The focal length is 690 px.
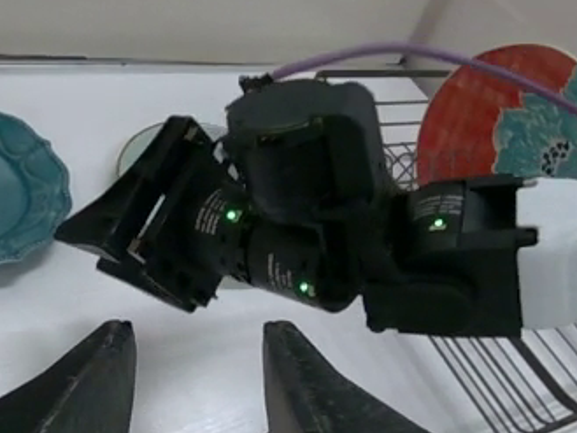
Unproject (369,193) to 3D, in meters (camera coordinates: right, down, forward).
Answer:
(0.037, -0.010, 0.326)

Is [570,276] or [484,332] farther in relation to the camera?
[484,332]

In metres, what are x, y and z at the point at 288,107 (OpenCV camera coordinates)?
(-0.001, -0.051, 0.330)

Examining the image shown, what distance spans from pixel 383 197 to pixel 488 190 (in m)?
0.051

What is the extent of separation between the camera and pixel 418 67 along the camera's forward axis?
108.4cm

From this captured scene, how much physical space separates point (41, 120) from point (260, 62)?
35.7cm

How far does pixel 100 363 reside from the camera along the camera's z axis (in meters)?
0.111

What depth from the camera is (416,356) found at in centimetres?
64.1

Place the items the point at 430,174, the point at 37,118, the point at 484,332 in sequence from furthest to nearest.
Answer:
the point at 430,174 > the point at 37,118 > the point at 484,332

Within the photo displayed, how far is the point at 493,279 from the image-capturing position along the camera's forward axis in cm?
32.1

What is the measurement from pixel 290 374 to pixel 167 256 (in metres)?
0.311

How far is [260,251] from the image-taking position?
0.378 metres

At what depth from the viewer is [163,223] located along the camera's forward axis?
0.399 meters

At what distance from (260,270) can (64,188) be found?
0.893 feet

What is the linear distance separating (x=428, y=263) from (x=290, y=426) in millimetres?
244

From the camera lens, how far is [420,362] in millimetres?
636

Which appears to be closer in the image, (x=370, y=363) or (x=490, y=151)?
(x=370, y=363)

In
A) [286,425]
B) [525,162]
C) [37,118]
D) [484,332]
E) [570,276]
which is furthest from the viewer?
[525,162]

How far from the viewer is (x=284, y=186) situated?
329 mm

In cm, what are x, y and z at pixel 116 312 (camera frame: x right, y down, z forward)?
(-13.8, 7.7, 53.7)

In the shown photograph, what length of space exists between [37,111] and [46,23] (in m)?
0.115

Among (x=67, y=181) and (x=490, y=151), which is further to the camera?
(x=490, y=151)

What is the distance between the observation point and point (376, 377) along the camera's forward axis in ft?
1.973
